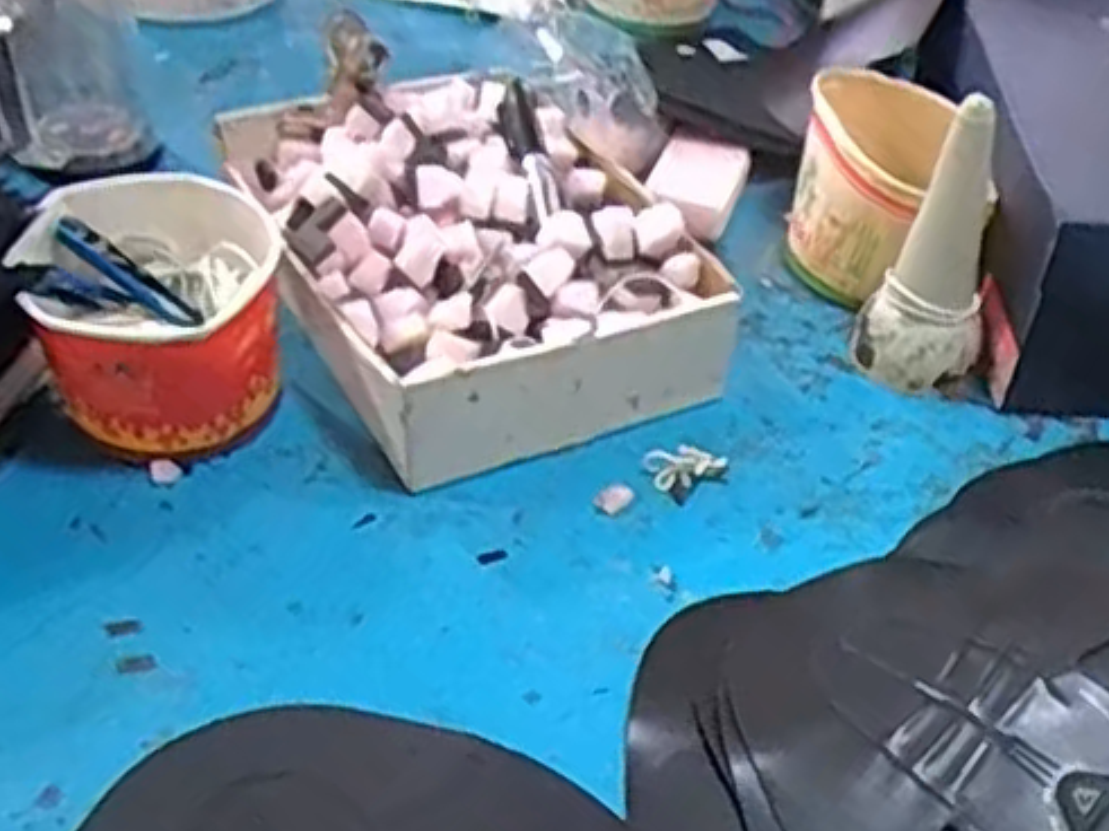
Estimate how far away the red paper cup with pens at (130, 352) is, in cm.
59.8
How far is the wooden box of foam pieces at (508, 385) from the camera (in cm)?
68.1
